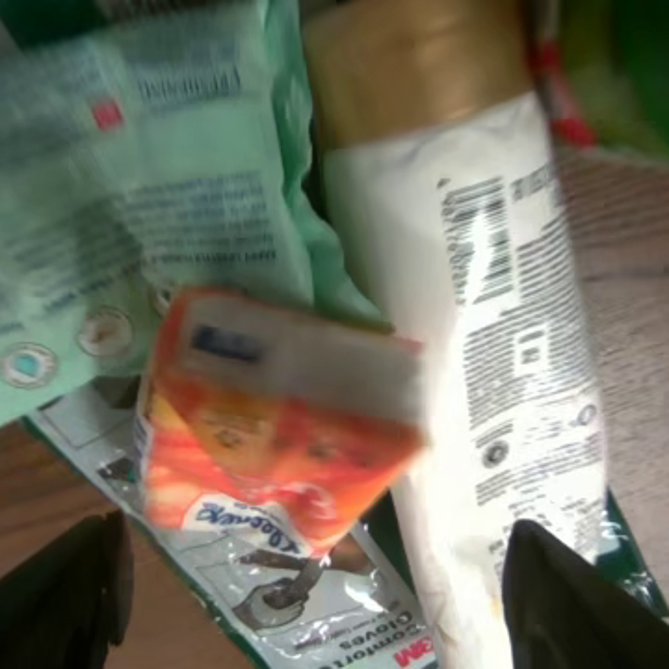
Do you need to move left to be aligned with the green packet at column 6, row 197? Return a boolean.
true
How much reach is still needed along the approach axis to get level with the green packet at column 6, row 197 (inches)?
1.9
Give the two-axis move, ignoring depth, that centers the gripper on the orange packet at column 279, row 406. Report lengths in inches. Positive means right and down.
[-0.2, -0.5]
